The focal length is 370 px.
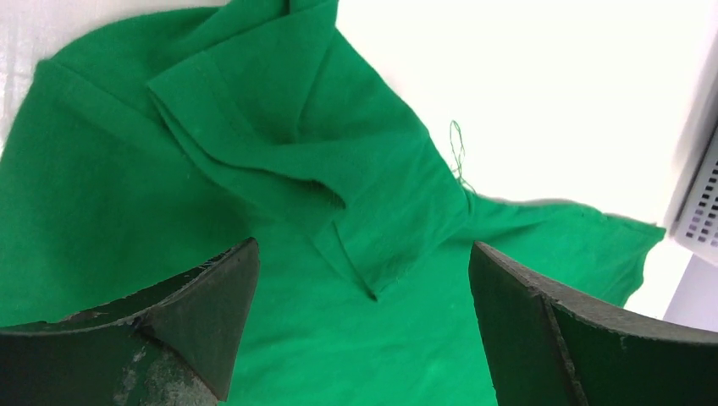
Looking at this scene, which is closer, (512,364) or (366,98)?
(512,364)

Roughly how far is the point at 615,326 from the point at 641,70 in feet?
1.093

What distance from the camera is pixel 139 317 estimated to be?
0.073 meters

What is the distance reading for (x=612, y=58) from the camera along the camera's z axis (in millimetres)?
278

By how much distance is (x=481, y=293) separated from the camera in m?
0.134

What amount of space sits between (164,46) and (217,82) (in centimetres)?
1.9

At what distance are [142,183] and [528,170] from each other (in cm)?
23.7

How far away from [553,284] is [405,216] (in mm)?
109

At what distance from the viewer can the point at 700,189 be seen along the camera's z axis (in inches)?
18.40

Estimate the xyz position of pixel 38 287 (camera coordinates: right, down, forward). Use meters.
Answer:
(-0.107, 0.026, 0.118)

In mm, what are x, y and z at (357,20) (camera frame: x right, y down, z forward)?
(-3, -80, 156)

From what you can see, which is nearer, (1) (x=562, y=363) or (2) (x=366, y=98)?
(1) (x=562, y=363)

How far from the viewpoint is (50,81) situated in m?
0.104

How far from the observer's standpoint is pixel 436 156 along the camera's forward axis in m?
0.202

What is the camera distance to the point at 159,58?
11.8 centimetres

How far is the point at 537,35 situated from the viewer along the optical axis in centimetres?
22.2

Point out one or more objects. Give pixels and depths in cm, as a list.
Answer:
- crumpled sleeve [289, 144]: 15.1 cm
